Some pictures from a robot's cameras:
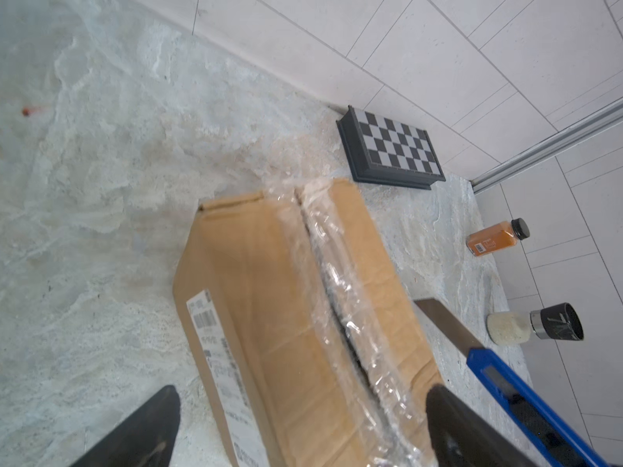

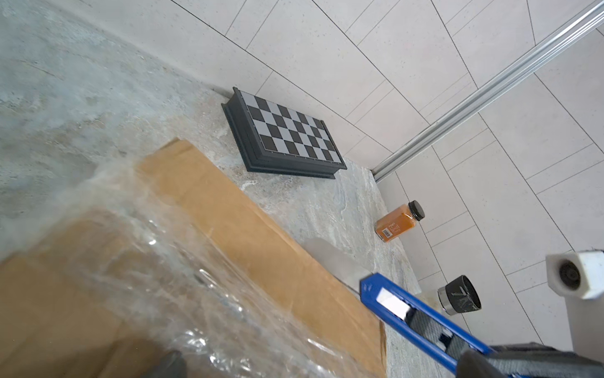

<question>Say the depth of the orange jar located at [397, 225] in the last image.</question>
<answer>611mm</answer>
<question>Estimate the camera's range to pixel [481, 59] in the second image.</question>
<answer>611mm</answer>
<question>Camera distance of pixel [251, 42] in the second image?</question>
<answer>475mm</answer>
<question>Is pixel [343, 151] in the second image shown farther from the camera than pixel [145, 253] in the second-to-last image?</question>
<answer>yes</answer>
